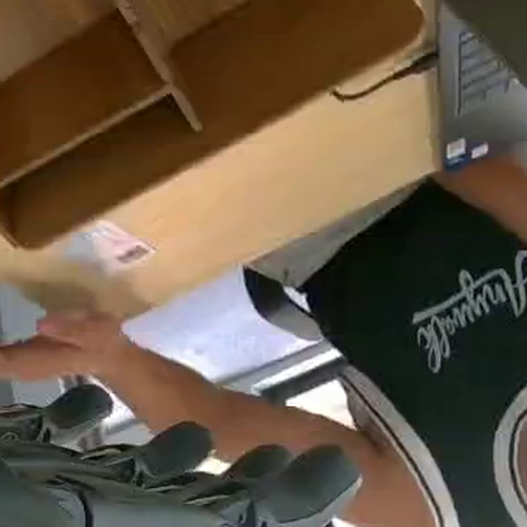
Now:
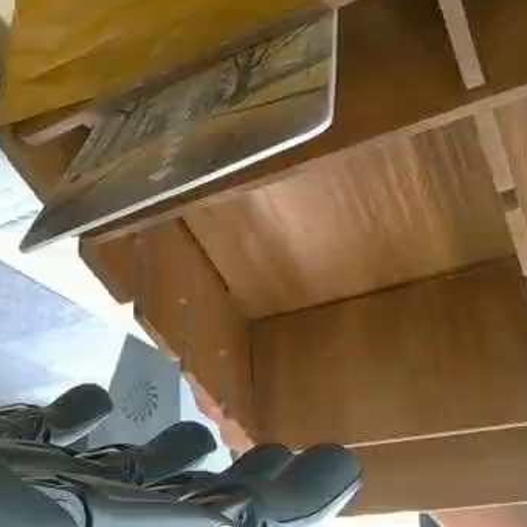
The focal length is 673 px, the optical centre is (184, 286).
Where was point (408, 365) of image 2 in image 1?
[70, 97]
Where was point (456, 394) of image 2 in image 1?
[103, 102]
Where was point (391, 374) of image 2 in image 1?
[60, 107]
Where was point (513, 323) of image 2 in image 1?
[135, 46]
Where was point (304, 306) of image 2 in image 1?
out of view
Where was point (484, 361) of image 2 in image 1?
[119, 76]
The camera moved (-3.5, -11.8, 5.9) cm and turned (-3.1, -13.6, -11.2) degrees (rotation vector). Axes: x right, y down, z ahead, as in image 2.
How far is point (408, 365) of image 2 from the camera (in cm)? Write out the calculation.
In image 1: (70, 97)
Lens distortion: small
With the camera's turn undone = (70, 97) rotated by (3.1, 13.6, 11.2) degrees = (272, 55)
Shift in y = 55 − 365 = -310 px
Pixels from centre = 55 − 286 = -231 px
Depth = (focal length × move down − pixels from centre × move ahead) ÷ shift = (673 × (-11.8) − (-231) × 5.9) ÷ (-310) = (-7941.4 − (-1362.9)) ÷ (-310) = -6578.5 ÷ (-310) = 21.2 cm
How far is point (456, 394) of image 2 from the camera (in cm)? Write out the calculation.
In image 1: (103, 102)
Lens distortion: small
With the camera's turn undone = (103, 102) rotated by (3.1, 13.6, 11.2) degrees = (304, 64)
Shift in y = 64 − 394 = -330 px
Pixels from centre = 64 − 286 = -222 px
Depth = (focal length × move down − pixels from centre × move ahead) ÷ shift = (673 × (-11.8) − (-222) × 5.9) ÷ (-330) = (-7941.4 − (-1309.8)) ÷ (-330) = -6631.6 ÷ (-330) = 20.1 cm
